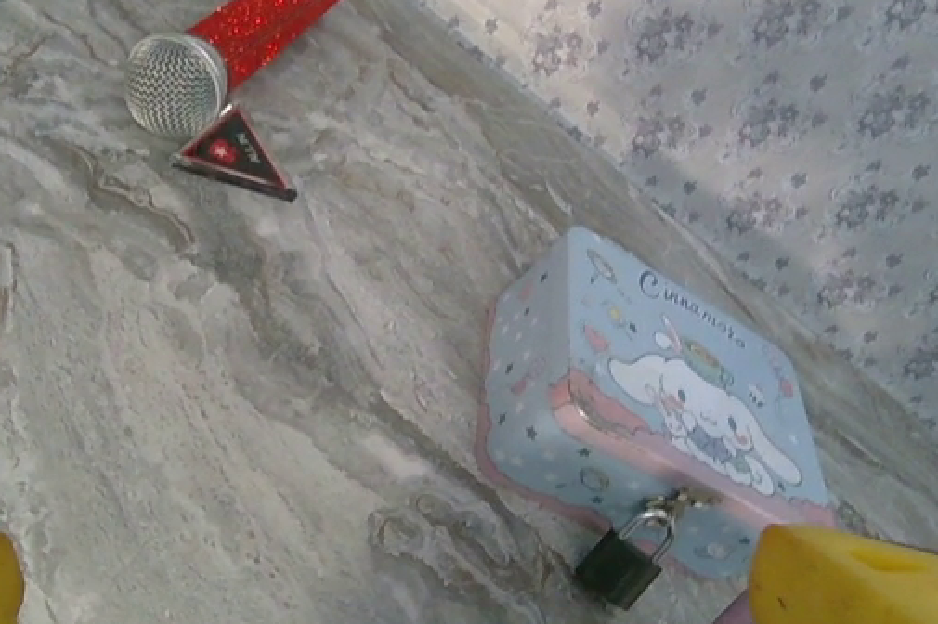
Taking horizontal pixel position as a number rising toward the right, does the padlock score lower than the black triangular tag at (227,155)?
No
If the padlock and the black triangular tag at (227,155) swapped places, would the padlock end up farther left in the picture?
Yes
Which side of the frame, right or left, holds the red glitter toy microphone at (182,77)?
Left
